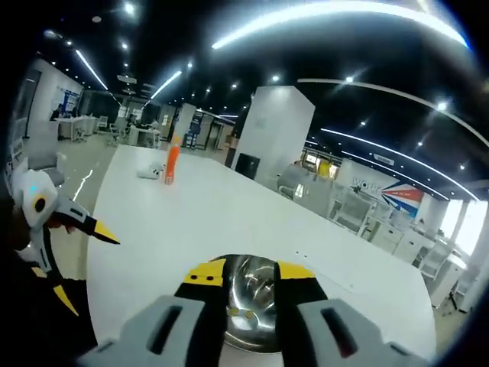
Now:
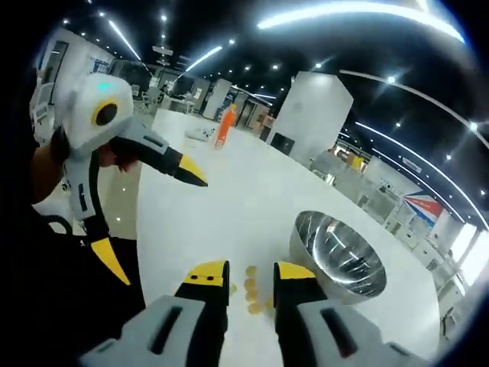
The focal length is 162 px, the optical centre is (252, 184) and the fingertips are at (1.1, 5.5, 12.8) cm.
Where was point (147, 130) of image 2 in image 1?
[73, 202]
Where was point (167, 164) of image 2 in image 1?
[88, 229]
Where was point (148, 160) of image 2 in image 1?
[77, 226]
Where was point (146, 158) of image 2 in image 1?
[75, 225]
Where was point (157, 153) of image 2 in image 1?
[79, 222]
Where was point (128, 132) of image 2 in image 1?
[60, 207]
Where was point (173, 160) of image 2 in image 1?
[90, 226]
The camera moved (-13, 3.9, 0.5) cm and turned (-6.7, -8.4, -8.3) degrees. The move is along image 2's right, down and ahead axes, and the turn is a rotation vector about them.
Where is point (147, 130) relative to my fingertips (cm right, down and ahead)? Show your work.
Same point in image 1: (73, 202)
Lens distortion: too large to triangulate
Estimated depth ≈ 15.5 cm
Right of the camera ≈ -12.5 cm
Down from the camera ≈ -6.5 cm
From the fingertips = (right, down, depth) − fingertips = (-12.5, -6.5, 15.5) − (1.1, 5.5, 12.8) = (-13.6, -12.0, 2.7) cm
Is that point where the fingertips would close? no
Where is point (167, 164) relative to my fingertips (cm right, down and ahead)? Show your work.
Same point in image 1: (88, 229)
Lens distortion: too large to triangulate
Estimated depth ≈ 17.1 cm
Right of the camera ≈ -10.0 cm
Down from the camera ≈ -2.4 cm
From the fingertips = (right, down, depth) − fingertips = (-10.0, -2.4, 17.1) − (1.1, 5.5, 12.8) = (-11.1, -7.9, 4.3) cm
Is that point where the fingertips would close? no
